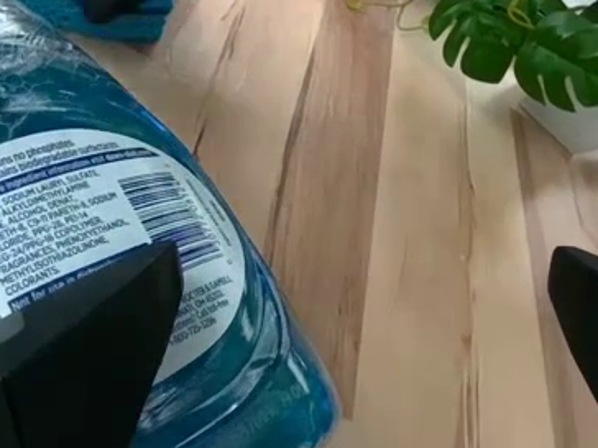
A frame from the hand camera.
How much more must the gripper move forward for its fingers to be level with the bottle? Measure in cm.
0.8 centimeters
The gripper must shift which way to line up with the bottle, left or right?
Left
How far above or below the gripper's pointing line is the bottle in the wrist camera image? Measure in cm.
1.8 centimeters up
